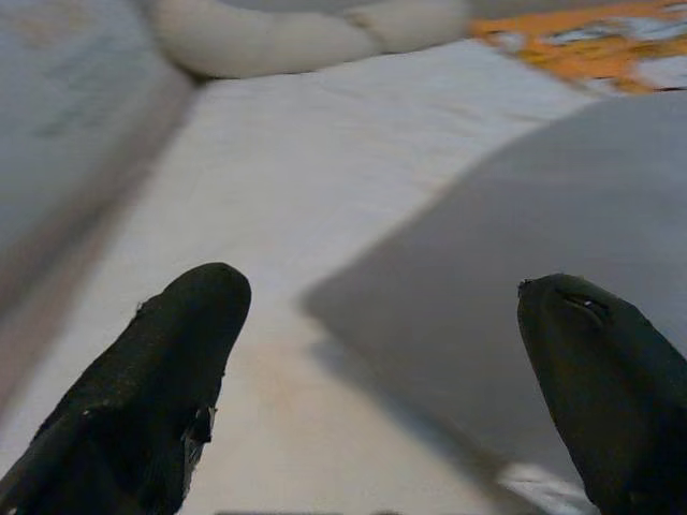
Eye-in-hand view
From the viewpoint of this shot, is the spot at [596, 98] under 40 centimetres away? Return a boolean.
False
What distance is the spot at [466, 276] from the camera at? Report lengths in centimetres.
24.2 centimetres
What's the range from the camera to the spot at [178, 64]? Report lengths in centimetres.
93.4 centimetres
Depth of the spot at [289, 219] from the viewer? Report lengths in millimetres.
534 millimetres
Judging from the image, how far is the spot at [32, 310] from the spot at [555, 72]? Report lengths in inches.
34.8 inches
